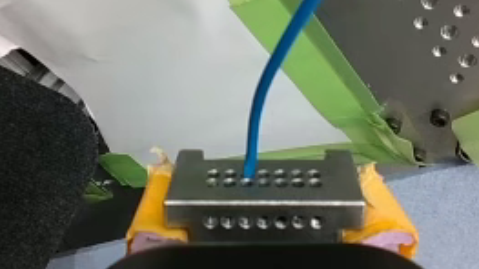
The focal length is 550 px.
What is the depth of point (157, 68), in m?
0.390
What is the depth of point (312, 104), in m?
0.351
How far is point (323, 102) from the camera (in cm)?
34.4
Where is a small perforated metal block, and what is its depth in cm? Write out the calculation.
Pixel: (295, 204)
Edges: (166, 197), (361, 197)
Apparent size = 361 - 166 = 195 px
Real size ≈ 4.0 cm
Distance from the camera = focal length · real size / apparent size = 550 · 4.0 / 195 = 11.3 cm
